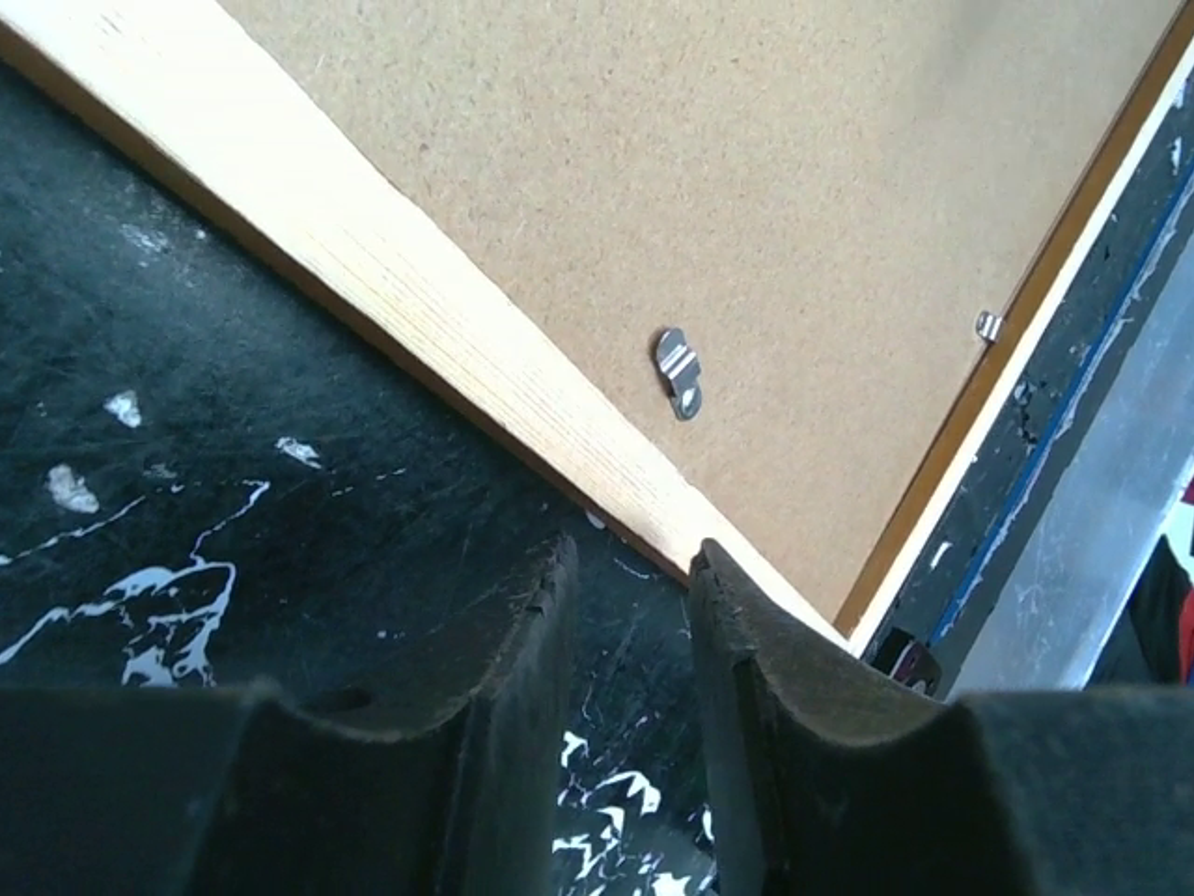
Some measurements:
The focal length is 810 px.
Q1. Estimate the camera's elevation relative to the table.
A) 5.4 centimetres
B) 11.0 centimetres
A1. B

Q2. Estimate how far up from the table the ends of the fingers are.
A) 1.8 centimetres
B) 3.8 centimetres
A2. A

